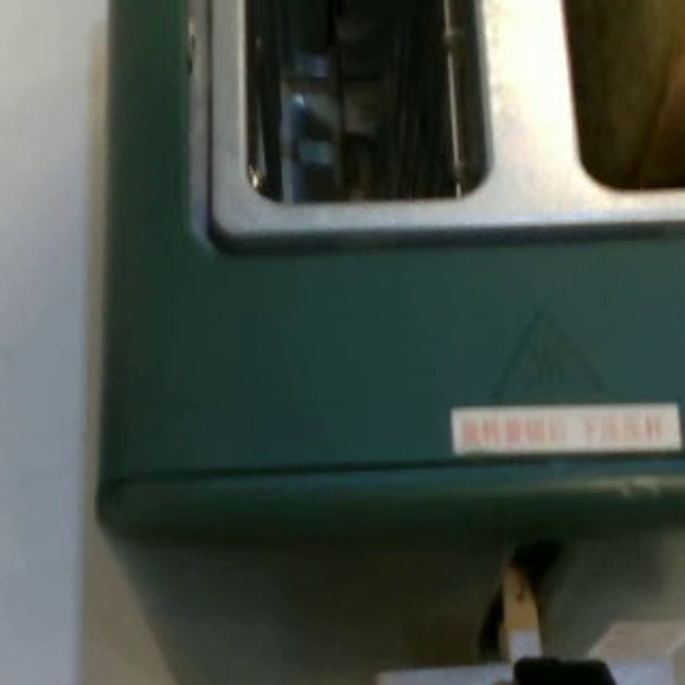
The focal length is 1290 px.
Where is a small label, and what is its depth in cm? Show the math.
Position in the image: (515, 427)
Endpoints: (453, 432), (681, 428)
Apparent span = √((681 - 453)² + (432 - 428)²) = 228 px
True span ≈ 3.0 cm
Distance = focal length · true span / apparent span = 1290 · 3.0 / 228 = 17.0 cm
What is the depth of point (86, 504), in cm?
34.0
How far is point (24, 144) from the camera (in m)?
0.377
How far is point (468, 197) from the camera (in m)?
0.184
